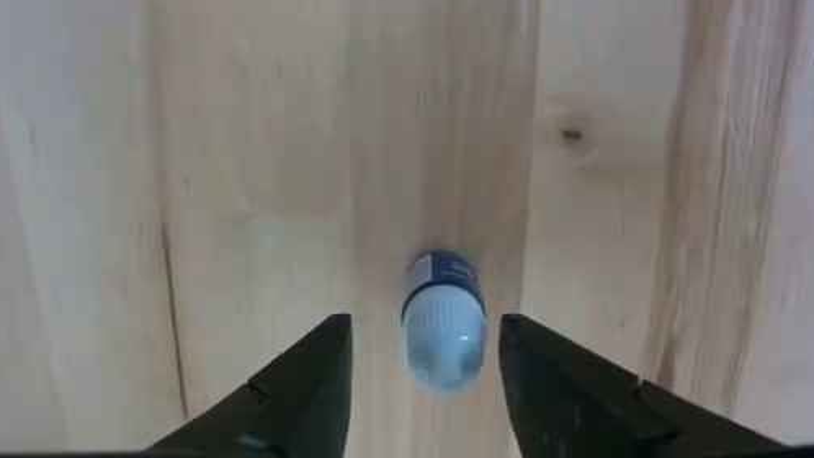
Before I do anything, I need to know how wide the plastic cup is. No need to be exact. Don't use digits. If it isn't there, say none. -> none
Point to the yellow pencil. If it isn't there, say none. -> none
